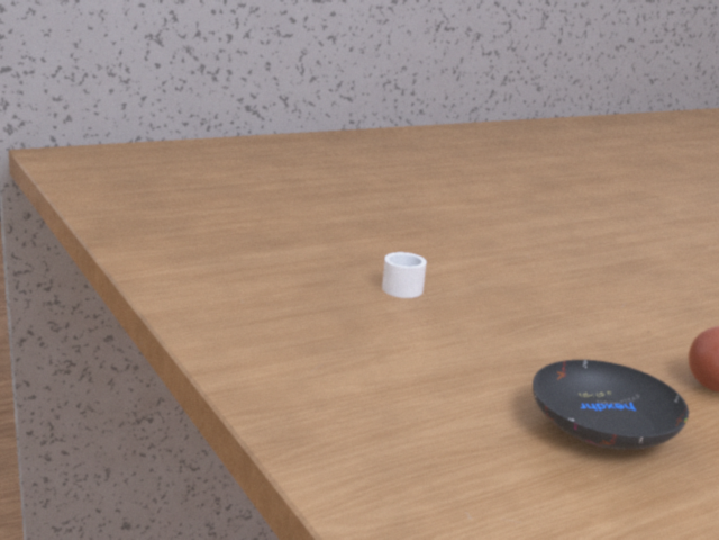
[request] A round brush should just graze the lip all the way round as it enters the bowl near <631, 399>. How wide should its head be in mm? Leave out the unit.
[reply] 86
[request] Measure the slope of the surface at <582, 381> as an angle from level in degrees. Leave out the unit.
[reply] 41
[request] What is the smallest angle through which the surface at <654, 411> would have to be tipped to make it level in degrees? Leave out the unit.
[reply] 36
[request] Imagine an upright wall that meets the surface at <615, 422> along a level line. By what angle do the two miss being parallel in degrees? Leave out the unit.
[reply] 90
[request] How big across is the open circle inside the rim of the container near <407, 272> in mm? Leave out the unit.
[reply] 26
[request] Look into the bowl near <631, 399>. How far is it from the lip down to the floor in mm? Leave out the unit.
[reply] 17
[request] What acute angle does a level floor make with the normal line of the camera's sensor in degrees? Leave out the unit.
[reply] 22
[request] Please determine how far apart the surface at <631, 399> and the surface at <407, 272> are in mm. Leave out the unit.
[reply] 199
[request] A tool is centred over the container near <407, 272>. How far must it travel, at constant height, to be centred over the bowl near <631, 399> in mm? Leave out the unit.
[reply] 218
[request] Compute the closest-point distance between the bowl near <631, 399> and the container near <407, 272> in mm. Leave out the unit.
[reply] 158
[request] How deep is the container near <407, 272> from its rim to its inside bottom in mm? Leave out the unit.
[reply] 21
